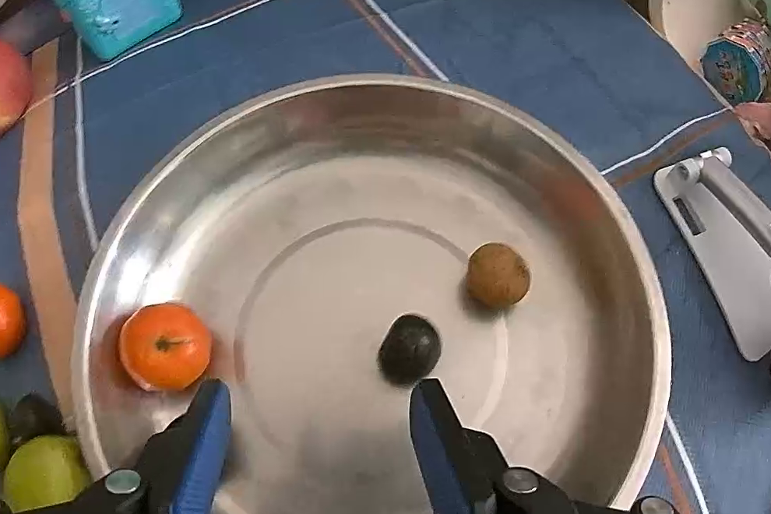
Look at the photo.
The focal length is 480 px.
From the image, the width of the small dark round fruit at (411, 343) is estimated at 22 mm.
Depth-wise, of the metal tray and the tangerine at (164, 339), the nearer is the tangerine.
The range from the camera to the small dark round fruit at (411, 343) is 171 mm.
